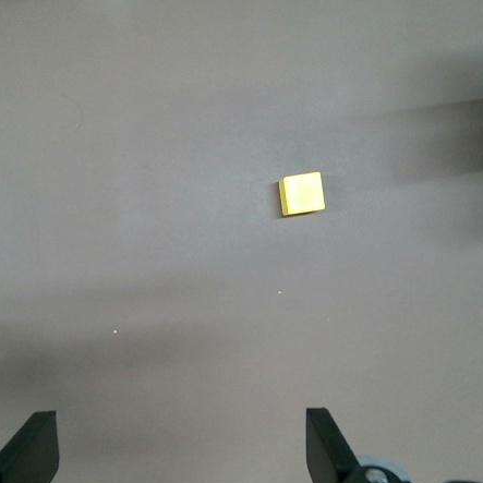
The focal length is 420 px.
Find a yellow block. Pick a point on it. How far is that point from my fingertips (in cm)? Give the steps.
Where the fingertips would meet: pixel (182, 417), depth ≈ 16.4 cm
Yellow block: pixel (300, 190), depth ≈ 55.2 cm
Forward = object depth − fingertip depth = 55.2 − 16.4 = 38.8 cm
Right of the fingertips ≈ 12.9 cm
Down from the fingertips ≈ -15.5 cm
Distance = √(forward² + right² + down²) = √(38.8² + 12.9² + (-15.5)²) = 43.7 cm
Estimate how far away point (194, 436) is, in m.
0.626
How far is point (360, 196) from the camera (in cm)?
59.6
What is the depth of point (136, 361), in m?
0.617
